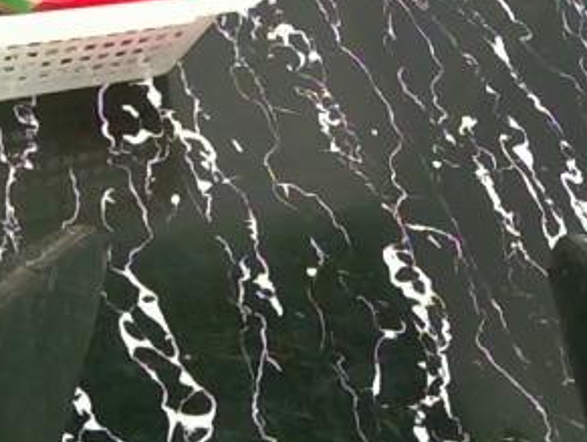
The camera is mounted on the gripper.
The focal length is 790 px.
From the camera, how far is the surface at <563, 168> in centimeters?
58.3 cm
How much farther away does the surface at <376, 5> sit than the surface at <368, 265> in centimeters?
13.4 cm
Quick sanity check: the surface at <75, 354> more than 9 cm out from the camera? Answer yes or no.
yes
Compare the surface at <71, 261> with the surface at <535, 194>: which one is closer to the camera?
the surface at <71, 261>
What is the distance between the surface at <368, 265> and the surface at <563, 168>, measured point to point in centimeters?
19.9 cm
Report the point-to-point distance between the surface at <251, 15> and the surface at <71, 261>. (in centimeters)
45.8 cm
What is the distance between the camera and the surface at <251, 15> in centimeters?
56.6 cm
